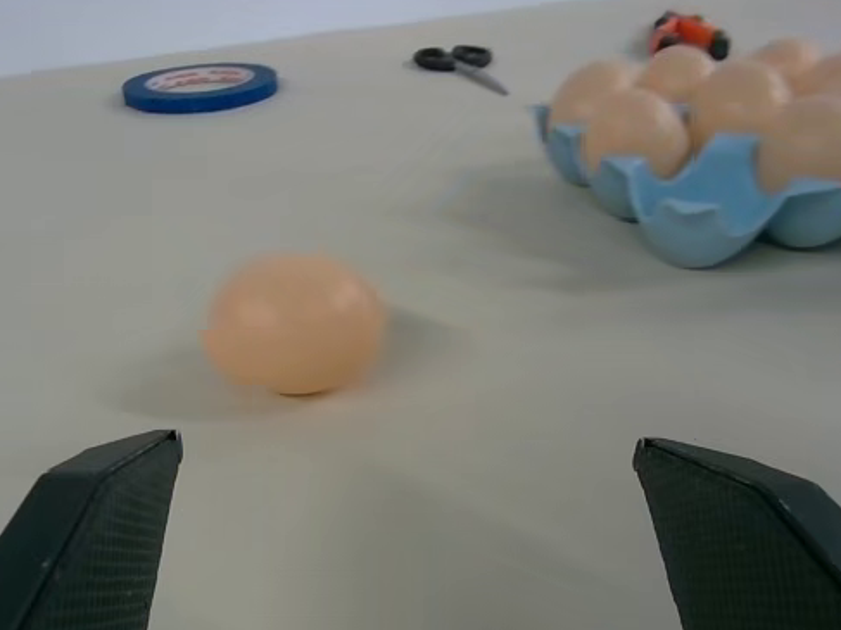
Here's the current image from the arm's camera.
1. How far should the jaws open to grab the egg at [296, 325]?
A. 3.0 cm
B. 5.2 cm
B
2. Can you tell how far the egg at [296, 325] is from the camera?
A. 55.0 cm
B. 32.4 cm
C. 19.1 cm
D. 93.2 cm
C
